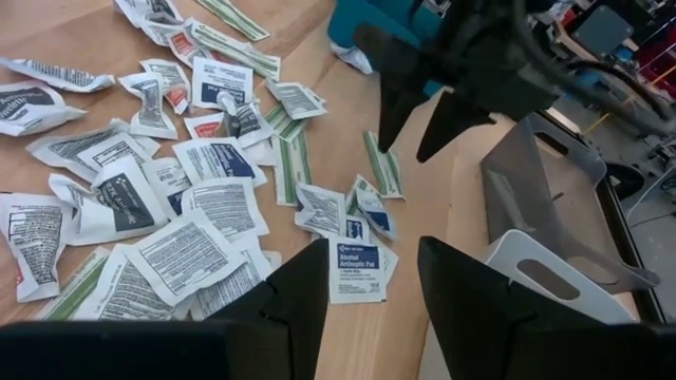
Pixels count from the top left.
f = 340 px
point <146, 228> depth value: 207 mm
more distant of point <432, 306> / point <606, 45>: point <606, 45>
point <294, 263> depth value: 84 mm
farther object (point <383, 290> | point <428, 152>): point <428, 152>
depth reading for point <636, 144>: 3751 mm
